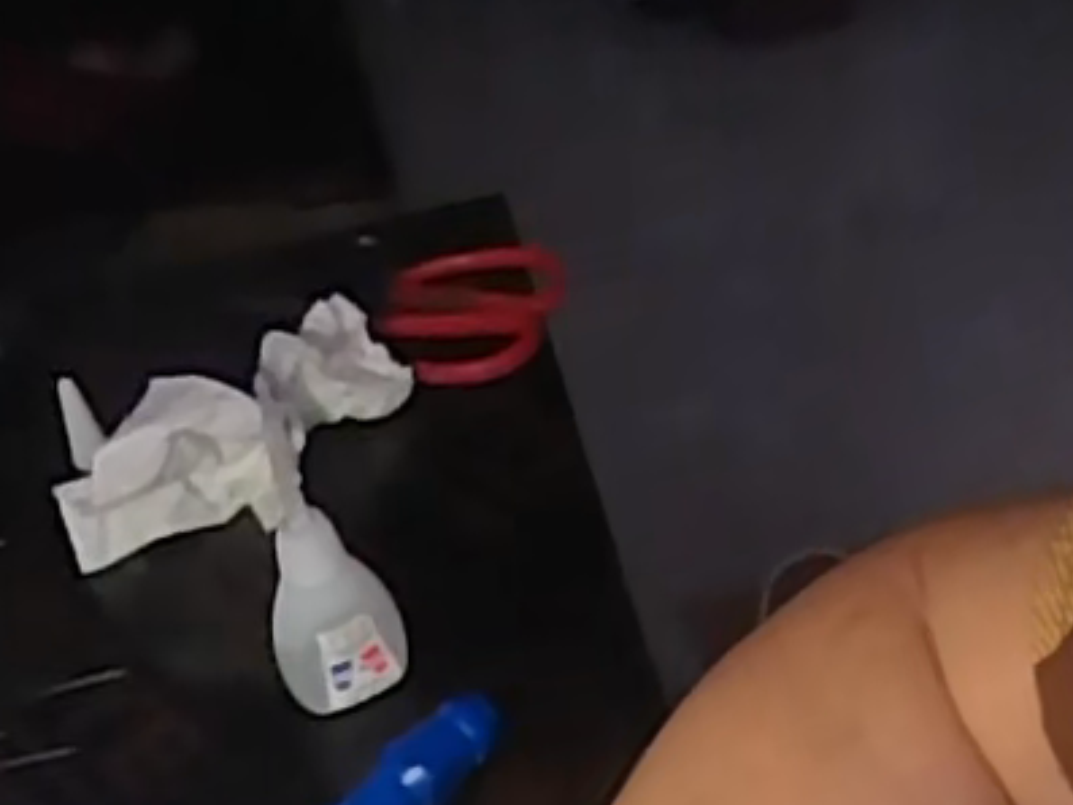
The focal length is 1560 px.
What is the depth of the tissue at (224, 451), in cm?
51.8
